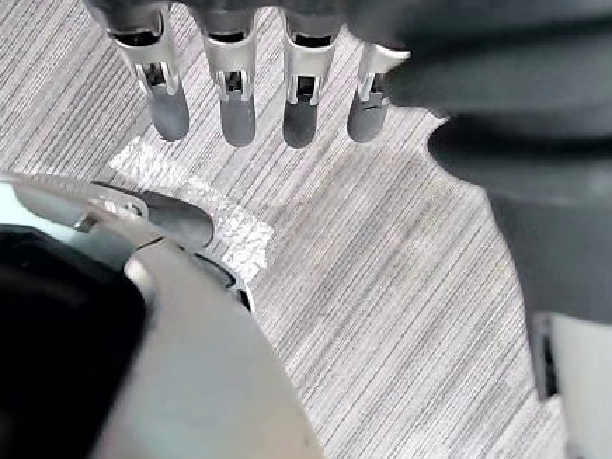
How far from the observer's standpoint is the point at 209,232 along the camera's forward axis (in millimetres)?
562

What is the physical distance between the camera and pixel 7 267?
103 millimetres

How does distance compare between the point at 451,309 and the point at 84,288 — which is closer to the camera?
the point at 84,288

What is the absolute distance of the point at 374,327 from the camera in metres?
0.618

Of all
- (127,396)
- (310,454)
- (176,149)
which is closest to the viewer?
(127,396)

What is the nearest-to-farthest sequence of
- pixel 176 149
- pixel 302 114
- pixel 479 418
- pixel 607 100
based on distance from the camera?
1. pixel 607 100
2. pixel 302 114
3. pixel 176 149
4. pixel 479 418

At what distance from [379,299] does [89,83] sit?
0.480 meters

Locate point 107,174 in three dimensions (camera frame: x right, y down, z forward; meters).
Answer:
(-0.256, -0.071, 0.526)

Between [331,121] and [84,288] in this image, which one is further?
[331,121]

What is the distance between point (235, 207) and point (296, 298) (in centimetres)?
15.1

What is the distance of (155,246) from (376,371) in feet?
1.828

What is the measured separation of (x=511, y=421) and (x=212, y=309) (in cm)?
73.4

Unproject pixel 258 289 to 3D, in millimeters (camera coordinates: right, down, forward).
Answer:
(-64, 81, 571)

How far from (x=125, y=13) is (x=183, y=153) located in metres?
0.470

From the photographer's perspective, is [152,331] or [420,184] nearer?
[152,331]

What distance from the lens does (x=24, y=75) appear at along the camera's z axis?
0.485m

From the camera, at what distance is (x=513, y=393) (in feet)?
2.282

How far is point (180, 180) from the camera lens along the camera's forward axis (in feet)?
1.797

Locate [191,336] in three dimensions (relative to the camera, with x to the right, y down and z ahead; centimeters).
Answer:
(-2.9, 2.7, 10.6)

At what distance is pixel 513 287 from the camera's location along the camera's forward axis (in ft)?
2.165

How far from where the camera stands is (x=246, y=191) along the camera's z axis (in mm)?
568

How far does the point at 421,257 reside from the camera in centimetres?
61.7

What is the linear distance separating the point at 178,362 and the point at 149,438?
20mm
